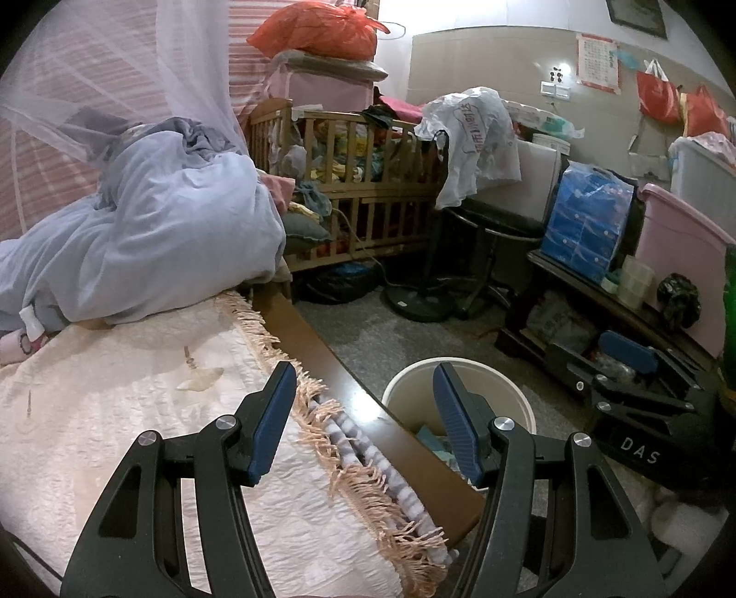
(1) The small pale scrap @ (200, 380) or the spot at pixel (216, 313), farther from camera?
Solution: I think the spot at pixel (216, 313).
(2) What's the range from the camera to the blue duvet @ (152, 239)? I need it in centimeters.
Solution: Around 30.5 centimeters.
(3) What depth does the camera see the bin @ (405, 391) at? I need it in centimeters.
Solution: About 48.5 centimeters from the camera.
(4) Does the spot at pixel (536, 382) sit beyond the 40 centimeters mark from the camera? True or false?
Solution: True
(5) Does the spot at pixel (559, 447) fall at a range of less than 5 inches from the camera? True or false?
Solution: True
